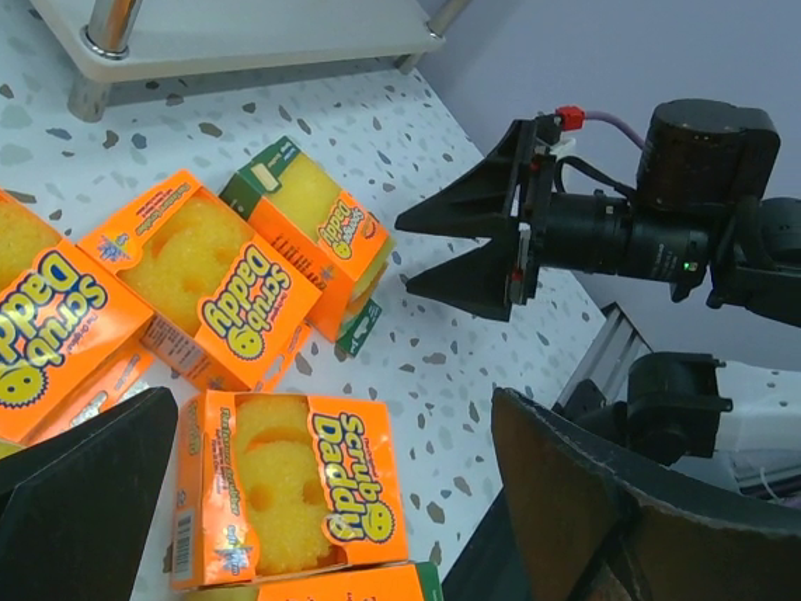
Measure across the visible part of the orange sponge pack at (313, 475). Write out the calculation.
Actual span ≈ 13.9 cm
Endpoints: (178, 492), (394, 465)
Span in pixels = √((394 - 178)² + (492 - 465)²) = 218 px
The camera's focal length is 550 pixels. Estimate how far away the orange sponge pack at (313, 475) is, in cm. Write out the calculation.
Depth = focal length · actual span / span in pixels = 550 · 13.9 / 218 = 35.1 cm
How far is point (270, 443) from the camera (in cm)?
32.6
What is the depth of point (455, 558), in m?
0.412
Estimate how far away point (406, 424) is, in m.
0.447
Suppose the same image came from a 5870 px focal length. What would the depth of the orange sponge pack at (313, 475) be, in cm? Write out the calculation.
Depth = focal length · actual span / span in pixels = 5870 · 13.9 / 218 = 374.3 cm
